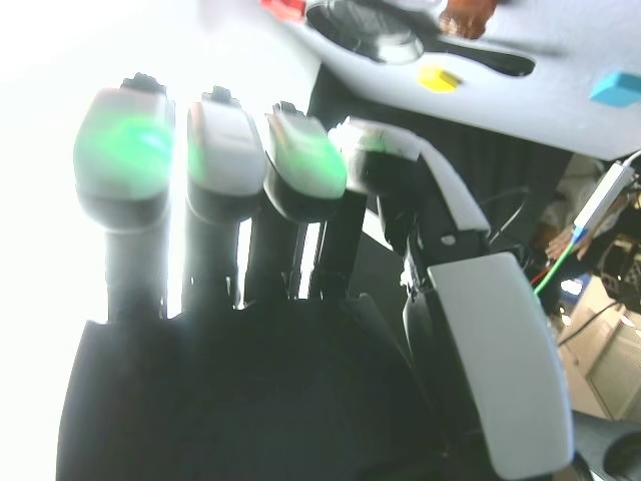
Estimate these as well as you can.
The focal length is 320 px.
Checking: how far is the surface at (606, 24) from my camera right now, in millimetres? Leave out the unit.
257
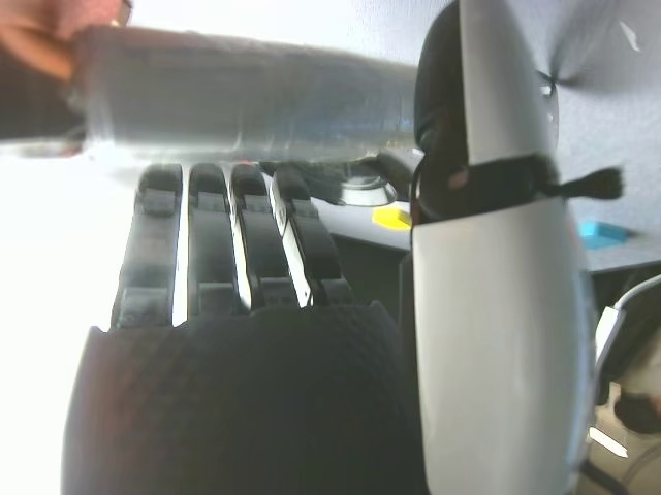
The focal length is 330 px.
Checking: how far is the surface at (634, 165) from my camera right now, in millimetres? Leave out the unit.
224
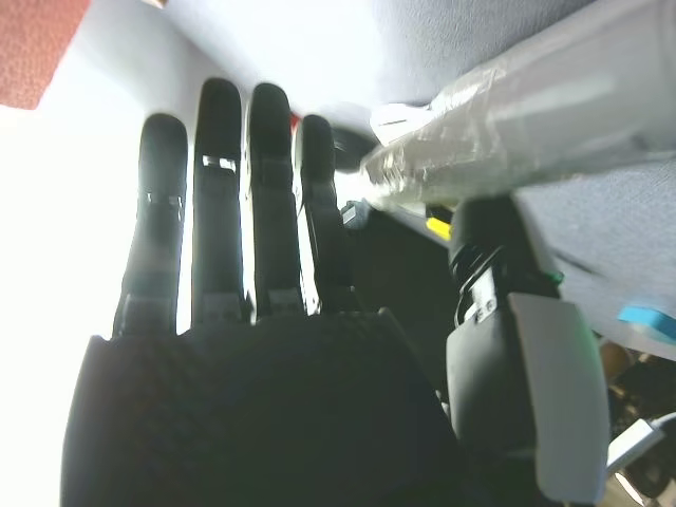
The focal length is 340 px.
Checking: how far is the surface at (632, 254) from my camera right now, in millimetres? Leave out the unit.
197
